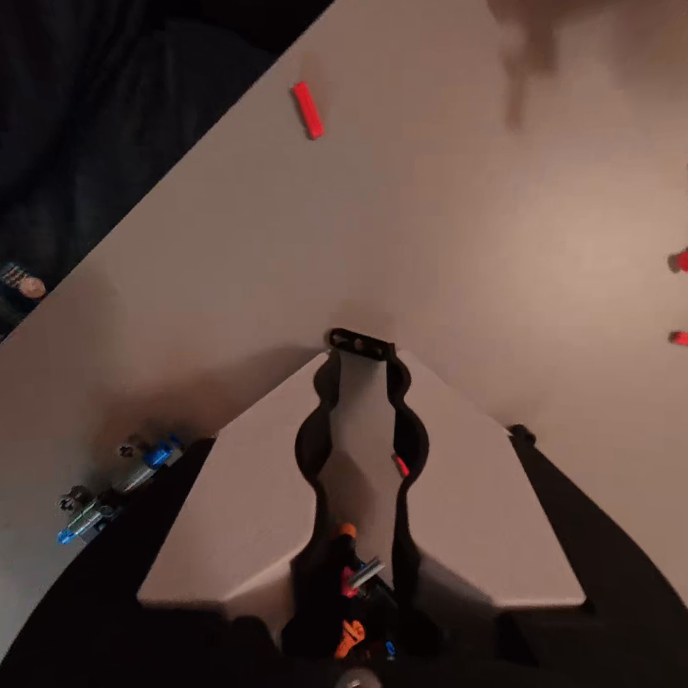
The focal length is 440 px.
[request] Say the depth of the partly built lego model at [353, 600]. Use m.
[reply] 0.162 m
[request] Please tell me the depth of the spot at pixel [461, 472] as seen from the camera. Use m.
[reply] 0.082 m
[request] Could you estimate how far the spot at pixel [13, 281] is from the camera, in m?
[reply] 0.210 m
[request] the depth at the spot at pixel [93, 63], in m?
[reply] 0.201 m
